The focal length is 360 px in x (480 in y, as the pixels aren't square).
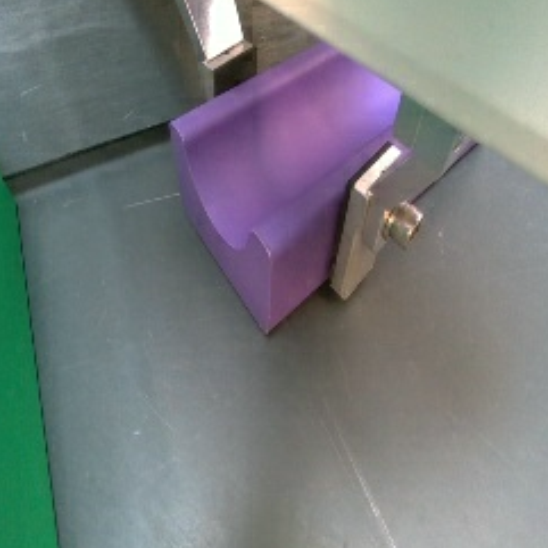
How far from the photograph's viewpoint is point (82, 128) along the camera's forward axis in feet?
0.504

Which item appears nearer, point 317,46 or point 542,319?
point 542,319

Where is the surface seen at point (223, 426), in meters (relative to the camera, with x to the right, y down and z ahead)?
(-0.016, 0.037, 0.115)

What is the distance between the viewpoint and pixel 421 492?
0.362ft

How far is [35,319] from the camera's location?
127 millimetres

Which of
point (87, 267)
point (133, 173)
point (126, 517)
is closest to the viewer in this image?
point (126, 517)

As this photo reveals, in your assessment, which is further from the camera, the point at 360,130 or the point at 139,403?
the point at 360,130

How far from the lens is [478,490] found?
0.112 meters

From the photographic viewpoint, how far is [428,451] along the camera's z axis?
0.116 m

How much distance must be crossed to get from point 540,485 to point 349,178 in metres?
0.096

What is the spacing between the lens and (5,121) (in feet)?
0.471

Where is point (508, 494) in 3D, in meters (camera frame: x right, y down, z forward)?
(0.073, 0.052, 0.112)

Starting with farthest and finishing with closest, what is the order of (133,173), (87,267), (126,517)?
(133,173) → (87,267) → (126,517)

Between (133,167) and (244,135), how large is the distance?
0.057 metres

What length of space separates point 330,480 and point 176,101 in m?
0.138

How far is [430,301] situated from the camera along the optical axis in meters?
0.142

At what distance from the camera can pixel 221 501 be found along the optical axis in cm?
10.5

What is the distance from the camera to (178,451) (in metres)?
0.110

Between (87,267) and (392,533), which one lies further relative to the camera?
(87,267)

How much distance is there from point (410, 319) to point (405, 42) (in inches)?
3.54

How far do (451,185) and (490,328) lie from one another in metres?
0.058

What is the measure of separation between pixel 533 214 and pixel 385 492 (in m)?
0.125

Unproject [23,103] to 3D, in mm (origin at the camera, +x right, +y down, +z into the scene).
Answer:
(-104, -53, 145)
